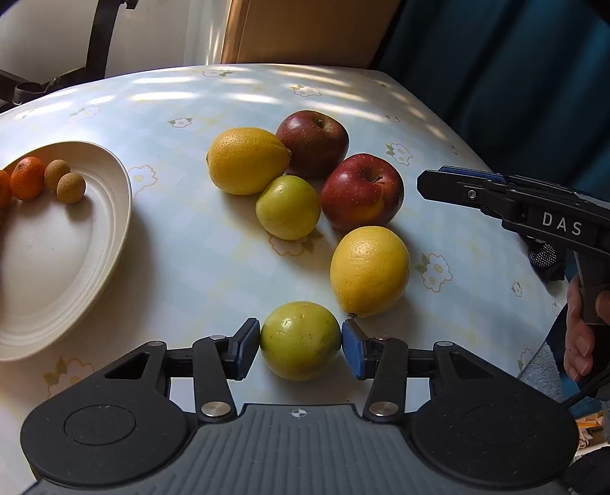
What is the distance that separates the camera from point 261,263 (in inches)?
8.05

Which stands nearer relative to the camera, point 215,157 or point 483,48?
point 215,157

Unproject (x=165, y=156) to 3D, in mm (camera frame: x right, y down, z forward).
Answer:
(-131, -94, 232)

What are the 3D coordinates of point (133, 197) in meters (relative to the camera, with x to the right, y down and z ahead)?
(-0.142, -0.049, 0.201)

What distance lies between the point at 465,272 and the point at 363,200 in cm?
15.5

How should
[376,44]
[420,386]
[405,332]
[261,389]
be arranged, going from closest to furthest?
1. [261,389]
2. [420,386]
3. [405,332]
4. [376,44]

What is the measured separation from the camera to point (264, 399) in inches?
6.14

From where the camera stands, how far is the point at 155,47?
69.8 centimetres

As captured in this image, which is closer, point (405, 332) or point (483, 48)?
point (405, 332)

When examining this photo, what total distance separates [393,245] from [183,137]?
8.89 inches

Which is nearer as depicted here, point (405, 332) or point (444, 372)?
point (444, 372)

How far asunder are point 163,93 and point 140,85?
0.051 m

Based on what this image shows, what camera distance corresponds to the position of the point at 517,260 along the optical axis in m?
0.312

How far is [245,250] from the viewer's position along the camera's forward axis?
206mm

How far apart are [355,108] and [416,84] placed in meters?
0.297

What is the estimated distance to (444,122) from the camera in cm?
47.6

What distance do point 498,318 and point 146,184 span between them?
1.210ft

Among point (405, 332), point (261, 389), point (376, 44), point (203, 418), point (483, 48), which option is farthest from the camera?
point (376, 44)

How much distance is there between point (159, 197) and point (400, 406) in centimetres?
22.3

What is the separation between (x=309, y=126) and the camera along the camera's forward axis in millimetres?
219

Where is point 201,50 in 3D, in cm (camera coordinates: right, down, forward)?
(-28.6, -57.2, 59.4)

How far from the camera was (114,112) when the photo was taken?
0.246 meters

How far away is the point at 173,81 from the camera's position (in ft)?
1.004
